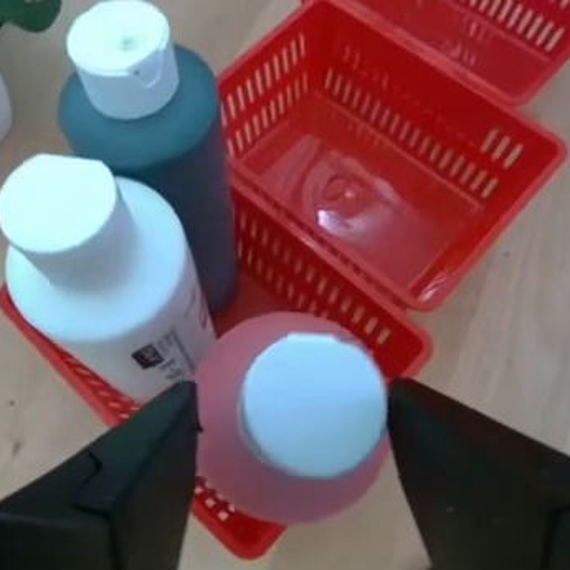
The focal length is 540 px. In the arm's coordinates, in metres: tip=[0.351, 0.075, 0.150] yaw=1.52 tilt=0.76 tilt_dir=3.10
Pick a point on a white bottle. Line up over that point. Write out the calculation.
White bottle: pixel (106, 271)
Where the gripper would land: (288, 395)
Offset right in the picture ≈ -0.043 m
Offset up in the picture ≈ 0.033 m
Picture right, in the arm's axes = (cos(yaw), sin(yaw)) = (cos(1.52), sin(1.52)) = (0.051, 0.999)
Picture up, in the arm's axes = (-sin(yaw), cos(yaw)) = (-0.999, 0.051)
Move = offset right * picture right + offset up * picture up = -0.043 * (0.051, 0.999) + 0.033 * (-0.999, 0.051) = (-0.035, -0.041) m
Target = tip + move = (0.351, 0.075) + (-0.035, -0.041) = (0.316, 0.034) m
Length of the move = sqrt((-0.035)^2 + (-0.041)^2) = 0.054 m
Lined up already (within 0.02 m)? 0.054 >= 0.02, so no
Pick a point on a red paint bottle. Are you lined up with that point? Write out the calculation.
Red paint bottle: pixel (294, 432)
Where the gripper would land: (288, 395)
Offset right in the picture ≈ -0.001 m
Offset up in the picture ≈ -0.008 m
Picture right, in the arm's axes = (cos(yaw), sin(yaw)) = (cos(1.52), sin(1.52)) = (0.051, 0.999)
Picture up, in the arm's axes = (-sin(yaw), cos(yaw)) = (-0.999, 0.051)
Move = offset right * picture right + offset up * picture up = -0.001 * (0.051, 0.999) + (-0.008) * (-0.999, 0.051) = (0.008, -0.001) m
Target = tip + move = (0.351, 0.075) + (0.008, -0.001) = (0.359, 0.074) m
Length of the move = sqrt(0.008^2 + (-0.001)^2) = 0.008 m
Lined up (within 0.02 m)? 0.008 < 0.02, so yes
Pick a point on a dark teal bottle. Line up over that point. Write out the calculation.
Dark teal bottle: pixel (152, 123)
Where the gripper would land: (288, 395)
Offset right in the picture ≈ -0.035 m
Offset up in the picture ≈ 0.082 m
Picture right, in the arm's axes = (cos(yaw), sin(yaw)) = (cos(1.52), sin(1.52)) = (0.051, 0.999)
Picture up, in the arm's axes = (-sin(yaw), cos(yaw)) = (-0.999, 0.051)
Move = offset right * picture right + offset up * picture up = -0.035 * (0.051, 0.999) + 0.082 * (-0.999, 0.051) = (-0.084, -0.031) m
Target = tip + move = (0.351, 0.075) + (-0.084, -0.031) = (0.267, 0.044) m
Length of the move = sqrt((-0.084)^2 + (-0.031)^2) = 0.090 m
Lined up already (within 0.02 m)? 0.090 >= 0.02, so no
